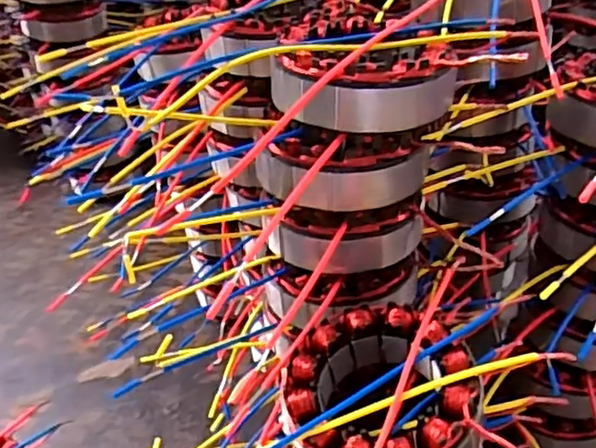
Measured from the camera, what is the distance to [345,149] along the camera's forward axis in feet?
0.942

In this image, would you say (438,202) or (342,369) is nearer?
(342,369)

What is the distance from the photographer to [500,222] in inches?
19.17

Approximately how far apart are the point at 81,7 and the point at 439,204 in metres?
0.438

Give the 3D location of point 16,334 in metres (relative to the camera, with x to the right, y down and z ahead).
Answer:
(-0.260, 0.102, 0.589)

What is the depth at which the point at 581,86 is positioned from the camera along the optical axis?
0.321 m

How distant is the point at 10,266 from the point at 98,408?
26.3cm

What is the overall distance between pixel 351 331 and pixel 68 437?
0.948ft

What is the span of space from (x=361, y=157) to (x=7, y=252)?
559 millimetres

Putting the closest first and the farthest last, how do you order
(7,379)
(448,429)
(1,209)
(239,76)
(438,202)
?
(448,429) → (239,76) → (438,202) → (7,379) → (1,209)

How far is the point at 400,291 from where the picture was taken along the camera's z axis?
0.342 metres

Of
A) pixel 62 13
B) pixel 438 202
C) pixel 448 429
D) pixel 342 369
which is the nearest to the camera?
pixel 448 429

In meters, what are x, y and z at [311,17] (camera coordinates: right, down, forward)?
(0.007, -0.110, 0.332)

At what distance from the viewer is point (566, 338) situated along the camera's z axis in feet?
1.333

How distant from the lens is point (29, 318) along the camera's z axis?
0.611m

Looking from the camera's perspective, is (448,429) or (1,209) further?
(1,209)

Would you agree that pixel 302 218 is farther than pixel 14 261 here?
No

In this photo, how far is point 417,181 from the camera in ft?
1.017

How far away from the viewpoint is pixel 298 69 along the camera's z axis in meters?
0.282

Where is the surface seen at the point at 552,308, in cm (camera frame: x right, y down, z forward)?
(16.1, 5.3, 39.4)

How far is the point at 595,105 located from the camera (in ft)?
1.029

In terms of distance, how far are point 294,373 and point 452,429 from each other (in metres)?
0.075

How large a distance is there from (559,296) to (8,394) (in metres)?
0.440
